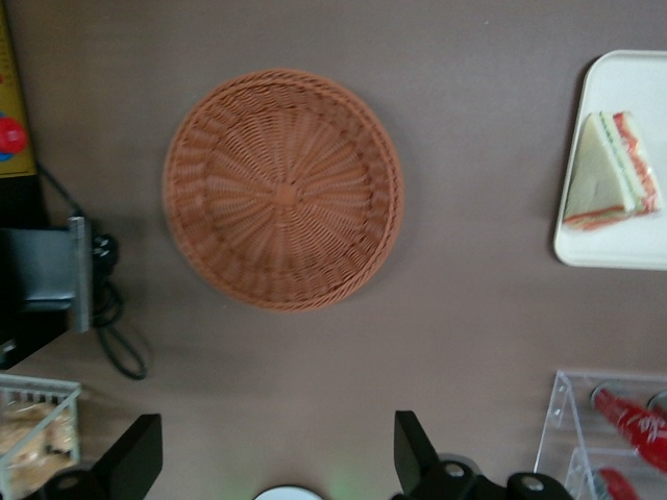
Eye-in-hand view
To look directly at the sandwich, should a person sharing the camera's viewpoint turn right or left? right
If the robot shifts sideways to the camera's left, does it go away from or toward the tray at column 626, row 245? away from
If the image were flipped top to bottom before planning, on which side, right or left, would the sandwich appear? right
